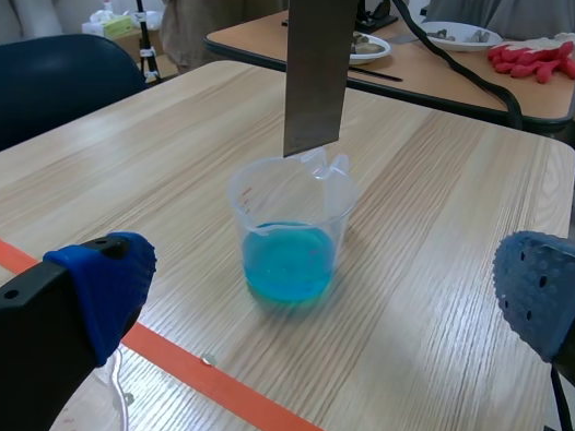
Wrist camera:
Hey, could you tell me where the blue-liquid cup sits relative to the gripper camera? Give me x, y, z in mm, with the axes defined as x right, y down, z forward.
(2, -27, 371)

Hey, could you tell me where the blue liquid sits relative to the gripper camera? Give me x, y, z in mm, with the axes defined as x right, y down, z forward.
(-1, 21, 315)

